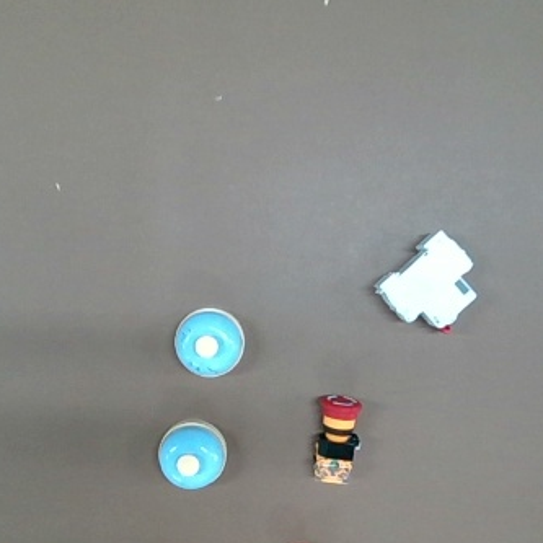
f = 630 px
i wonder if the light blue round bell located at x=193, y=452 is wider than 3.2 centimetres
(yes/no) yes
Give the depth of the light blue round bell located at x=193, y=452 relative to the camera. ~56.4 centimetres
